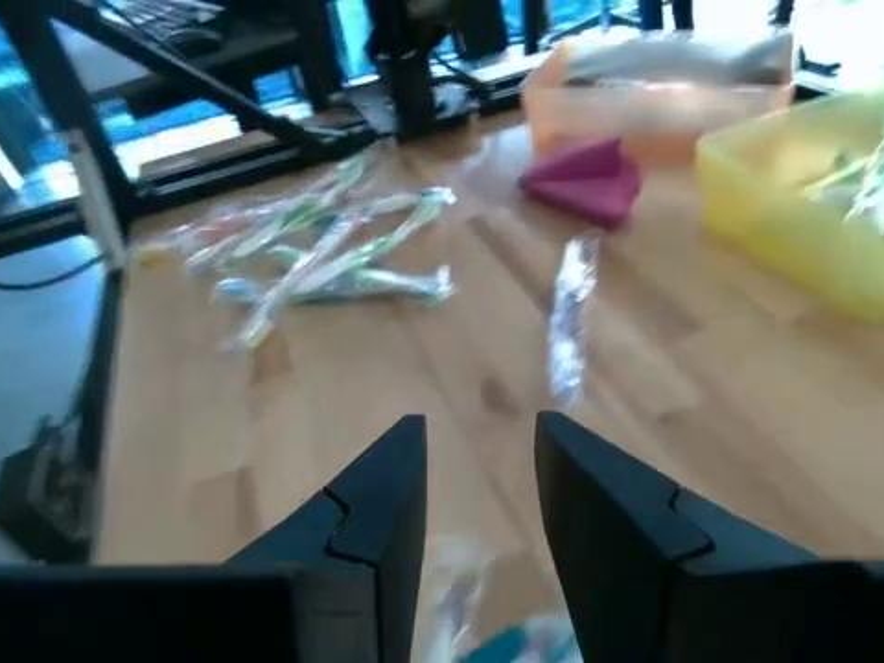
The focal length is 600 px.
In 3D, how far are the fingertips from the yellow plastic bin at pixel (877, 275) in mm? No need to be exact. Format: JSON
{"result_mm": 355}
